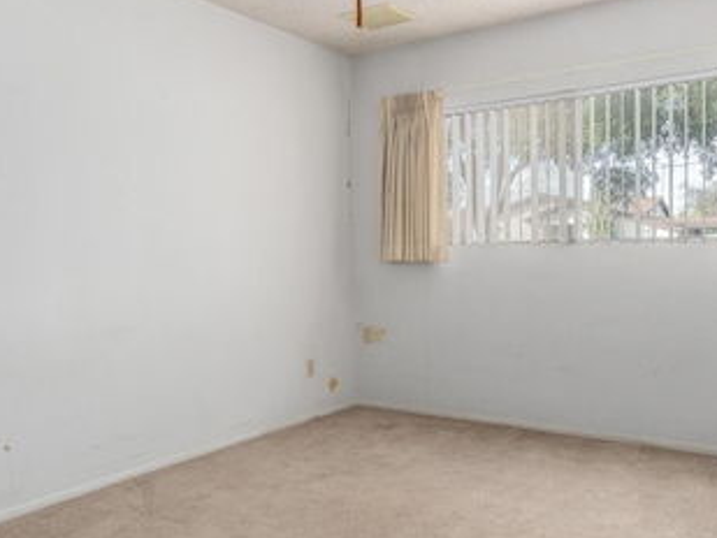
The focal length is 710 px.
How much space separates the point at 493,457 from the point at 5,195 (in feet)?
9.00

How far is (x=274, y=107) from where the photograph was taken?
14.8ft

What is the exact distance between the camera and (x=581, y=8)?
4248 mm

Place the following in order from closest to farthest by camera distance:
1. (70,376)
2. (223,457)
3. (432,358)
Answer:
(70,376)
(223,457)
(432,358)

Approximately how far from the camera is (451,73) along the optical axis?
4.76 meters

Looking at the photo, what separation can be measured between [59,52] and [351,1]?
169 cm

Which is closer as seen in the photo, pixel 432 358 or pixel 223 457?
pixel 223 457

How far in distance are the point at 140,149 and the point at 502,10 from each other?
2.30m

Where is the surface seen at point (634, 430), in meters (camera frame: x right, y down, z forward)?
(1.56, 0.91, 4.15)

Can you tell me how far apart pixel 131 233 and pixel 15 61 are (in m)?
0.97

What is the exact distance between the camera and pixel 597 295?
425cm

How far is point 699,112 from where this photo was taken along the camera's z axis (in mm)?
3928

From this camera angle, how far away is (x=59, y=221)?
318cm

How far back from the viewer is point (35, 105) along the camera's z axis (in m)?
3.07

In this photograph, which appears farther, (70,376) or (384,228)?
(384,228)

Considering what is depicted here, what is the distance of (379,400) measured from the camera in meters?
5.13

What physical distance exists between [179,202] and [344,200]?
1615 mm

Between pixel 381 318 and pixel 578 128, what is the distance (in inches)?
72.8

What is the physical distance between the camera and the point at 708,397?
12.9 ft

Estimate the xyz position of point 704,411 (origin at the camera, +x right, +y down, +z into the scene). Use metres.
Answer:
(1.85, 0.76, 3.94)

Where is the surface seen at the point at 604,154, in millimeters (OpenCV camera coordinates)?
(1455, -690, 4266)

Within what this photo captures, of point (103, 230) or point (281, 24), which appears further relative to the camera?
point (281, 24)

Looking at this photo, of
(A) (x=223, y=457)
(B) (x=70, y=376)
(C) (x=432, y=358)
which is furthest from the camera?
(C) (x=432, y=358)
